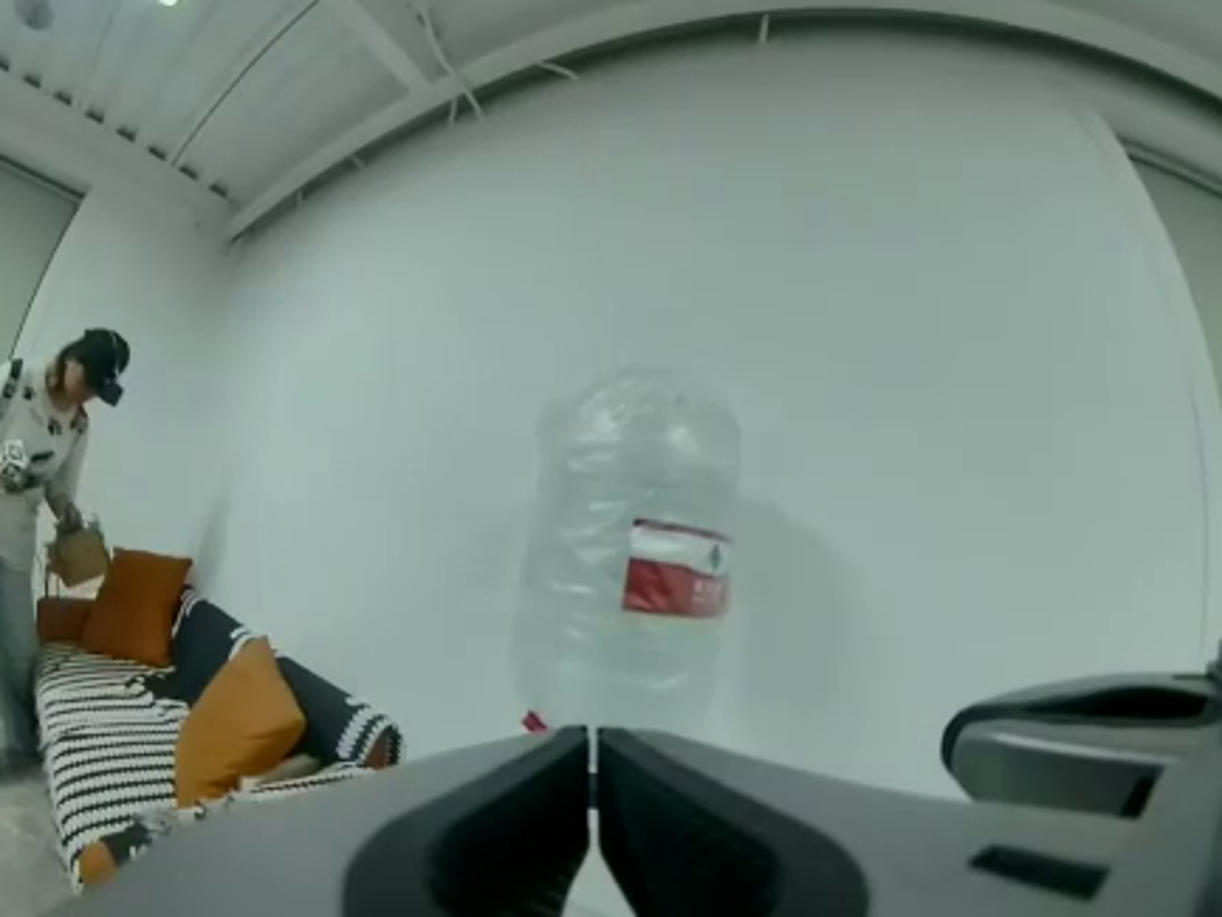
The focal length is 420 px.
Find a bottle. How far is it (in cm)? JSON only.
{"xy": [630, 554], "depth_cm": 44.5}
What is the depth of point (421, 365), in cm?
105.7
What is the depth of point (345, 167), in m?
1.567
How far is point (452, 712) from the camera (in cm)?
85.4
